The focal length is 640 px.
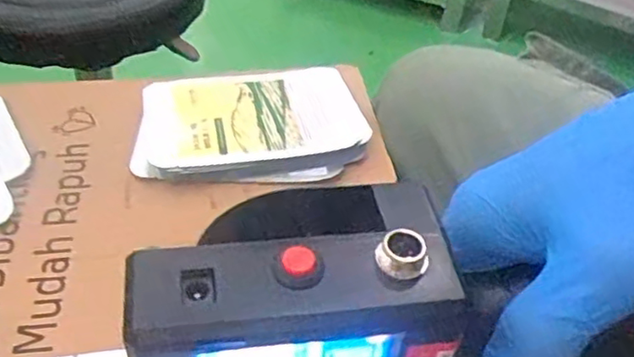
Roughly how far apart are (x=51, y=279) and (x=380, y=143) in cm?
20.8

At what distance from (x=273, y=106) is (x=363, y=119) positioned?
0.061 meters

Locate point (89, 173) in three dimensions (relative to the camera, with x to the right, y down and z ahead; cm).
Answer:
(-13.7, -0.3, 38.7)

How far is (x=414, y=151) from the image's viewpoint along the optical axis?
425mm

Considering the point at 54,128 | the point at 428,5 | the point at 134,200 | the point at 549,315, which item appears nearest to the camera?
the point at 549,315

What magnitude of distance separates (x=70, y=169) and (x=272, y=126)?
4.95 inches

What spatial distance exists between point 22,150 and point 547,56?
338mm

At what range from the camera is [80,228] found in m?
0.354

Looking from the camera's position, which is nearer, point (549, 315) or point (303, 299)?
point (303, 299)

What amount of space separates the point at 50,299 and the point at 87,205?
0.067 m

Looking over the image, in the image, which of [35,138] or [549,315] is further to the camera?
[35,138]

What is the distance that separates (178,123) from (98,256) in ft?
0.346

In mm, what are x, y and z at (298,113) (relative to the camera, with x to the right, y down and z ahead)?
(-12, -43, 423)

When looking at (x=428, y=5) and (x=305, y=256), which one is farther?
(x=428, y=5)

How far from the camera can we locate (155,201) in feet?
1.226

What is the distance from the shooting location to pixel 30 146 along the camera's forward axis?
0.399m

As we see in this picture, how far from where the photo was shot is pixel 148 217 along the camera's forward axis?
364mm

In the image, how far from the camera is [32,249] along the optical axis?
342mm

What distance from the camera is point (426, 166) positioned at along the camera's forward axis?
41.9 centimetres

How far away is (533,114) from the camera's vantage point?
40.9cm

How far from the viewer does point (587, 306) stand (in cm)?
18.7

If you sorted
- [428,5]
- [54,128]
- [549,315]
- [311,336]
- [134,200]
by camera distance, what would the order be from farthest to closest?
[428,5] > [54,128] > [134,200] > [549,315] > [311,336]

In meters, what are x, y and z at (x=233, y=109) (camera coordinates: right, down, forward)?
(-0.054, -0.045, 0.416)
